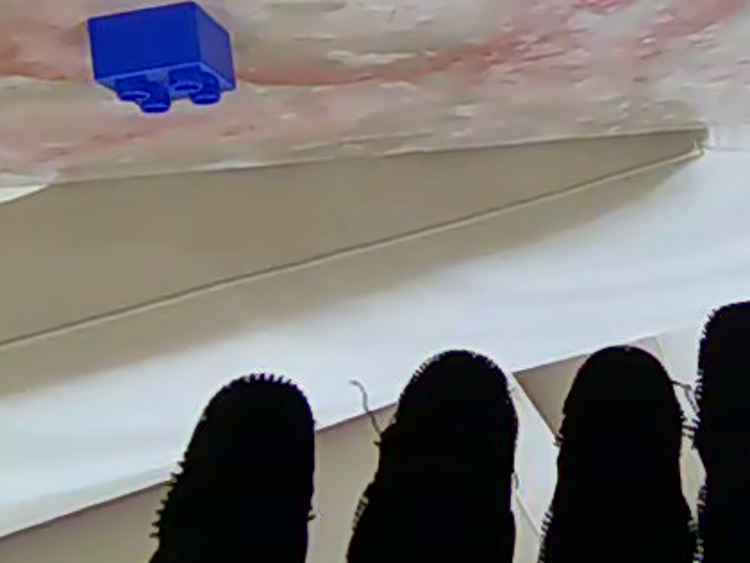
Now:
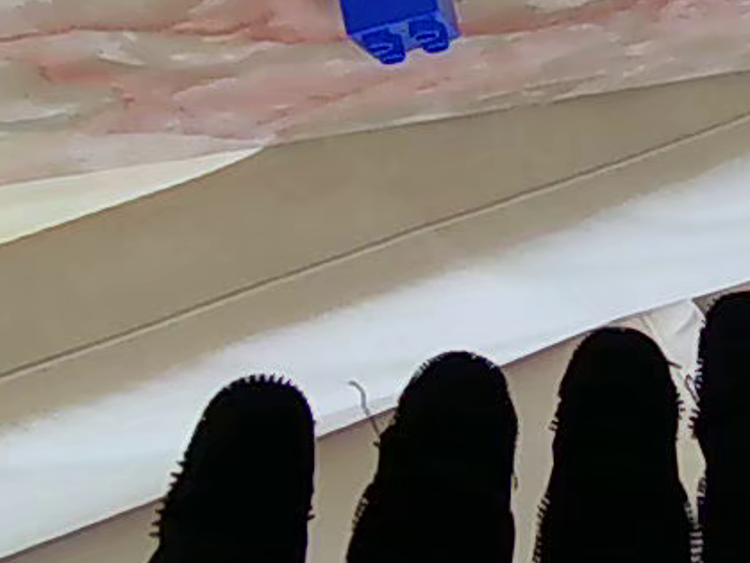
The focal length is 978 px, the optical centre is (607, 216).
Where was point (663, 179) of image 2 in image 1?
[491, 245]
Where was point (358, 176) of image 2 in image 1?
[150, 222]
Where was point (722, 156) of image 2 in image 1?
[556, 224]
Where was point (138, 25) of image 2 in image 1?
out of view
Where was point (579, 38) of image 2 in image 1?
[394, 95]
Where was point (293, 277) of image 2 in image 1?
[63, 331]
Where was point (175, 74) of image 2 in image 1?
out of view
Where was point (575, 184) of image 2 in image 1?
[395, 246]
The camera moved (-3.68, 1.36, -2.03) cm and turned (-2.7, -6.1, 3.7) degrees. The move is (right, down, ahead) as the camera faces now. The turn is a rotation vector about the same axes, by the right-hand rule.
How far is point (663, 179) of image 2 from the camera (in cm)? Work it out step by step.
Same point in image 1: (491, 245)
Lens distortion: small
With the camera's turn undone = (491, 245) rotated by (2.7, 6.1, -3.7) degrees = (596, 203)
Parallax in x = 596 − 663 = -67 px
Pixels from centre = 596 − 607 = -11 px
Depth = (focal length × move right − pixels from centre × move ahead) ÷ parallax = (978 × (-3.68) − (-11) × (-2.03)) ÷ (-67) = (-3599.04 − 22.33) ÷ (-67) = -3621.37 ÷ (-67) = 54.1 cm
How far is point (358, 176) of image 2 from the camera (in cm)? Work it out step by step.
Same point in image 1: (150, 222)
Lens distortion: small
With the camera's turn undone = (150, 222) rotated by (2.7, 6.1, -3.7) degrees = (271, 202)
Parallax in x = 271 − 358 = -87 px
Pixels from centre = 271 − 607 = -336 px
Depth = (focal length × move right − pixels from centre × move ahead) ÷ parallax = (978 × (-3.68) − (-336) × (-2.03)) ÷ (-87) = (-3599.04 − 682.08) ÷ (-87) = -4281.12 ÷ (-87) = 49.2 cm
